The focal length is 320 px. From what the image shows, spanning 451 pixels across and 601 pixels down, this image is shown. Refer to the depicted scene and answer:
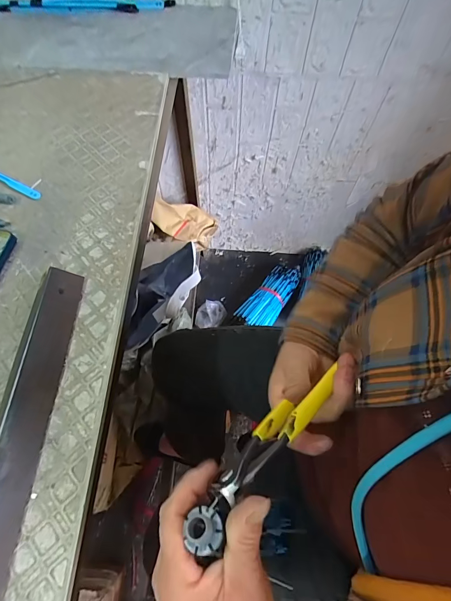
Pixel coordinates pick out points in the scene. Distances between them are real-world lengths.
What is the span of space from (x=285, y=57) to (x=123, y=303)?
577 millimetres

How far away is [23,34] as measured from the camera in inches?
23.29

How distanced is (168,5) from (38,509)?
769 mm

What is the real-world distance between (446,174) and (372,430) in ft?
0.704

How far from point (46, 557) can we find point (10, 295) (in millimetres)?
246

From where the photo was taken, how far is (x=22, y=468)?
276mm

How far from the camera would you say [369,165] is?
2.758 feet

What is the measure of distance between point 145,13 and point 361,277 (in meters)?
0.609

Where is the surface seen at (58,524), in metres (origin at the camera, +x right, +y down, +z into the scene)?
(-0.136, 0.183, 0.265)

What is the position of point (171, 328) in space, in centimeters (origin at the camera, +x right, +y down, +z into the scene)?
(-15.9, 8.3, 95.3)

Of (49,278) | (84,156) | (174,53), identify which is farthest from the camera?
(174,53)

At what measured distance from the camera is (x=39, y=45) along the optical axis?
1.962ft

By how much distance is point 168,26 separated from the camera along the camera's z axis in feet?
1.855

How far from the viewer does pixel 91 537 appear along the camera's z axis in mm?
853

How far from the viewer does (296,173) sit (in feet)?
2.933

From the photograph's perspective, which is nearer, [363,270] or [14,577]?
[14,577]

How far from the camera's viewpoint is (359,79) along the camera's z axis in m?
0.649

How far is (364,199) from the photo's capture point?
96.1 cm

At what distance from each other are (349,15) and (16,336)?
0.695 meters

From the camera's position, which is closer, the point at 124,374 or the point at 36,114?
the point at 36,114

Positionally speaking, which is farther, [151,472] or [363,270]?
[151,472]

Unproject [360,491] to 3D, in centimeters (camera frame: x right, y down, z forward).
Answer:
(10.2, 14.5, 24.7)

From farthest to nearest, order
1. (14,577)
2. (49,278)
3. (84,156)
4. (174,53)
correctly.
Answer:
(174,53) > (84,156) > (49,278) > (14,577)
